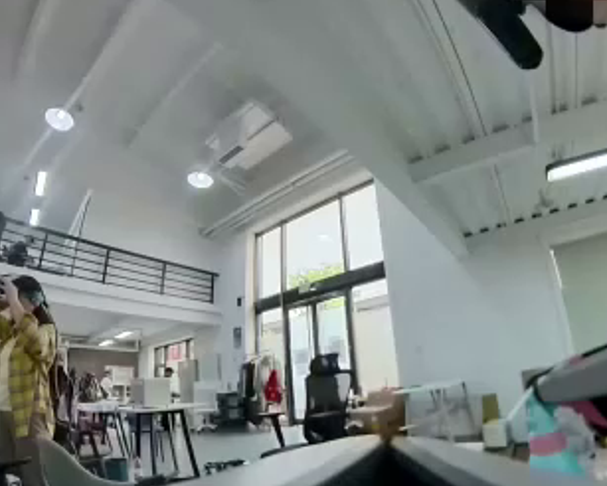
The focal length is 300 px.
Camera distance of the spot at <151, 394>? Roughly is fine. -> About 2.4 metres.
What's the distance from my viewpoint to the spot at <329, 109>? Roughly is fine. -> About 1.7 metres.
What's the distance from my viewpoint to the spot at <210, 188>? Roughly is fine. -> About 7.7 metres.
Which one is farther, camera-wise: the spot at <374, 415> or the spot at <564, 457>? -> The spot at <374, 415>.
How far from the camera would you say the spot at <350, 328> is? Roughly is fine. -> About 5.0 metres.
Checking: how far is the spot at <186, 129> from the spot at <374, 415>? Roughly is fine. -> About 6.3 metres.
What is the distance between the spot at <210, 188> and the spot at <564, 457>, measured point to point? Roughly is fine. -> About 8.2 metres.
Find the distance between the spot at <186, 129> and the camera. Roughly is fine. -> About 6.2 metres.
